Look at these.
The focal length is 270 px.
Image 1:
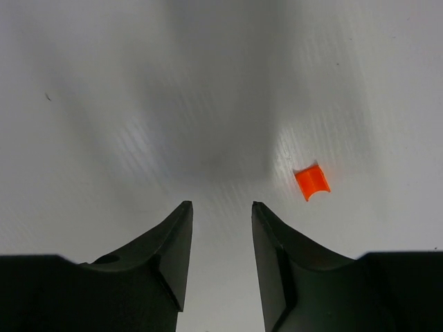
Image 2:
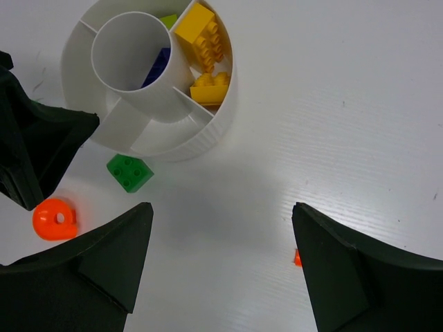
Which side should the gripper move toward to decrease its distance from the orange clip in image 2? left
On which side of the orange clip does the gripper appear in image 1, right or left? left
